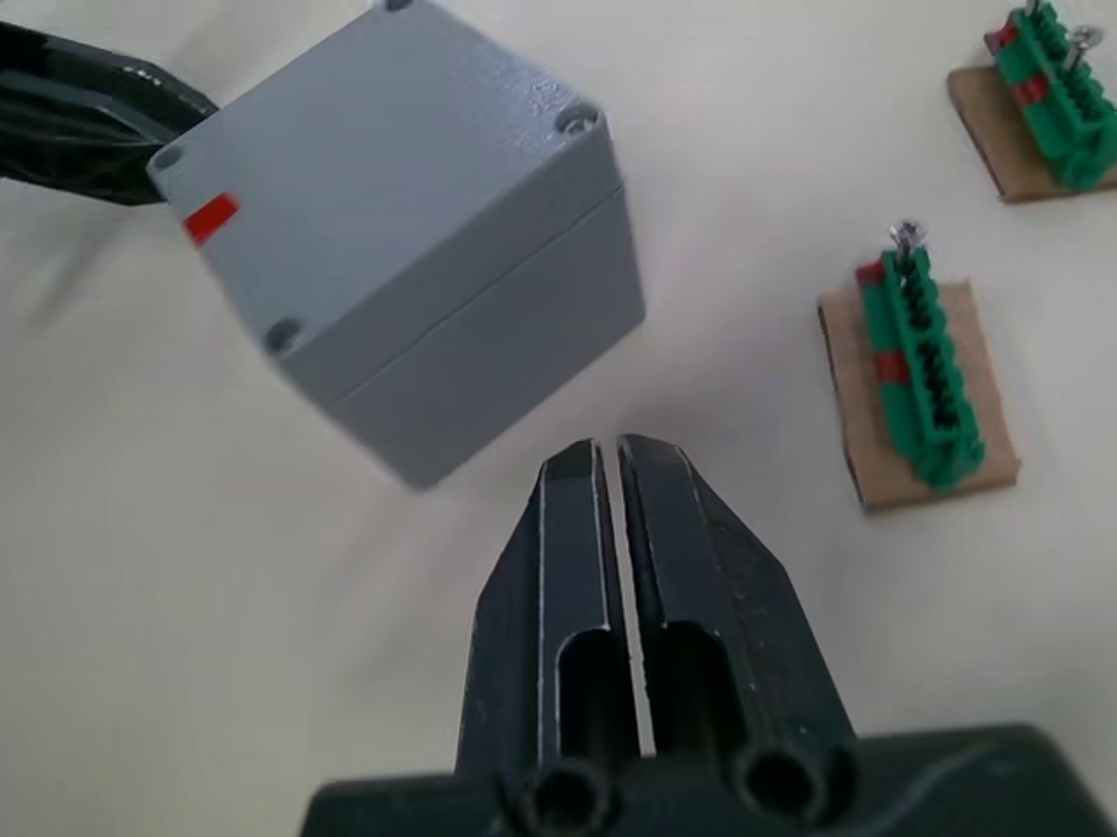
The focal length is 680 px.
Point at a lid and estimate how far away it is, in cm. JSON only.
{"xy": [384, 157], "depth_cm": 11.9}
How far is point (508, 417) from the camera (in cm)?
14.9
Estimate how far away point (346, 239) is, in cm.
11.0
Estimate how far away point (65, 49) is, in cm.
16.2
